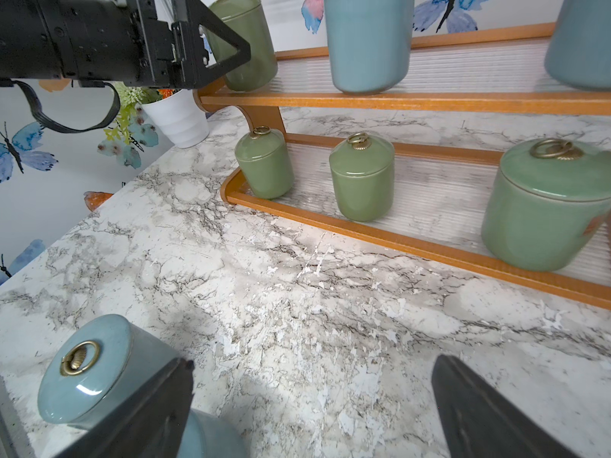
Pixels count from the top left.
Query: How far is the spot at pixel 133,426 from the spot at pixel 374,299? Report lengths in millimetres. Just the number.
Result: 244
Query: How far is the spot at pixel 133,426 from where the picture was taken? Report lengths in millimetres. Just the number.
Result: 70
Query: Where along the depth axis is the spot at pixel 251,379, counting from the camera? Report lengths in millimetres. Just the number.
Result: 258
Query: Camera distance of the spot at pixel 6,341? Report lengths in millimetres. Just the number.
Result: 373
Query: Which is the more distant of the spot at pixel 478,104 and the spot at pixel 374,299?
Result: spot at pixel 374,299
